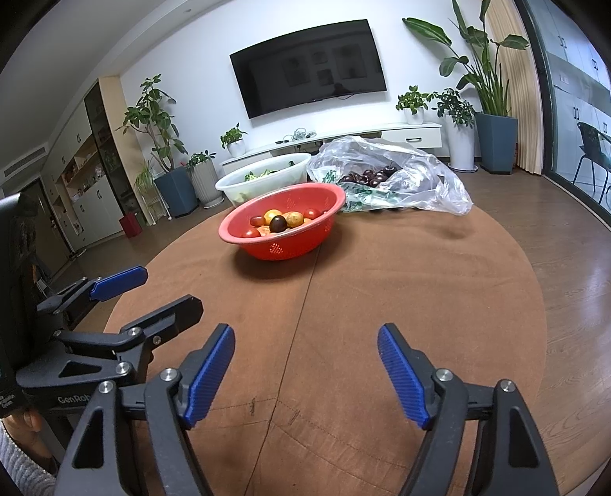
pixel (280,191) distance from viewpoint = 437mm.
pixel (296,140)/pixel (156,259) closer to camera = Pixel (156,259).
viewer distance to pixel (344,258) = 310mm.
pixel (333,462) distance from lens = 112mm.
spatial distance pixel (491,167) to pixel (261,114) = 2234mm.
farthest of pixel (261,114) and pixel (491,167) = Pixel (261,114).
